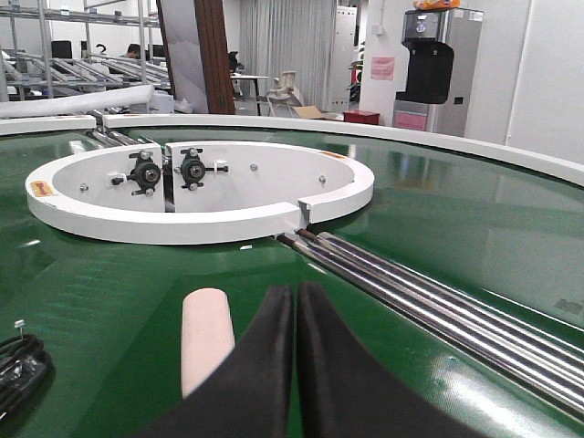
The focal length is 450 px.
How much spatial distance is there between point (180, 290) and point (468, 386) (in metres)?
0.308

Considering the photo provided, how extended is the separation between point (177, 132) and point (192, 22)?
74.5 cm

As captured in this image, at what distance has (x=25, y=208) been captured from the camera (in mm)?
742

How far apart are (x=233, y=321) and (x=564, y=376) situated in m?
0.306

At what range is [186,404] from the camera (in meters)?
0.067

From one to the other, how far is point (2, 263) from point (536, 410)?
1.927ft

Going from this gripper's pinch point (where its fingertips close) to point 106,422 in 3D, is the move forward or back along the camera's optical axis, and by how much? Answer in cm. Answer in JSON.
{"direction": "forward", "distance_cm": 20.8}

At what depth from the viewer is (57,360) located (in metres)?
0.392

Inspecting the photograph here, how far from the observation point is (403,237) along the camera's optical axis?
27.61 inches

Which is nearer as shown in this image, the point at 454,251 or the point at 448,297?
the point at 448,297

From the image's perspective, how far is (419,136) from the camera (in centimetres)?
152.1

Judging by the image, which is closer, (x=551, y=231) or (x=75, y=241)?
(x=75, y=241)

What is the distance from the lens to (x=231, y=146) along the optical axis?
1165 millimetres

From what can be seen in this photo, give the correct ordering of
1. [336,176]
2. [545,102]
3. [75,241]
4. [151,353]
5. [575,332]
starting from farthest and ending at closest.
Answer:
[545,102] > [336,176] > [75,241] > [575,332] > [151,353]

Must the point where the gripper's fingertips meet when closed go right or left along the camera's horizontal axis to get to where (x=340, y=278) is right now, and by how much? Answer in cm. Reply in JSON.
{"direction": "right", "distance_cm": 6.0}

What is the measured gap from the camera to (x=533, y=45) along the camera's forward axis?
3376 millimetres

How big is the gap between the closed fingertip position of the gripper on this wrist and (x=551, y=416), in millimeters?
335

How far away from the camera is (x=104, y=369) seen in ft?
1.257

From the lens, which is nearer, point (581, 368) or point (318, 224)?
point (581, 368)

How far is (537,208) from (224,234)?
625 mm

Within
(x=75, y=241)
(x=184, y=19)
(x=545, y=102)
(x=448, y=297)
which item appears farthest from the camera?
(x=545, y=102)

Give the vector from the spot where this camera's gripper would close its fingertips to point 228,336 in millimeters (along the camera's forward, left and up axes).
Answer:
(217, 47, -69)

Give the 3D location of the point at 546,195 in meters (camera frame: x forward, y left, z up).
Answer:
(0.964, -0.539, 0.016)

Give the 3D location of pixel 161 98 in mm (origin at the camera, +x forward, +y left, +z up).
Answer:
(2032, 583, 474)

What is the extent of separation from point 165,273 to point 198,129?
48.47 inches

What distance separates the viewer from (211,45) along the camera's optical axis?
2032 mm

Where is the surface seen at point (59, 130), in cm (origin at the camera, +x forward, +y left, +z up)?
(144.0, 73.6, 23.0)
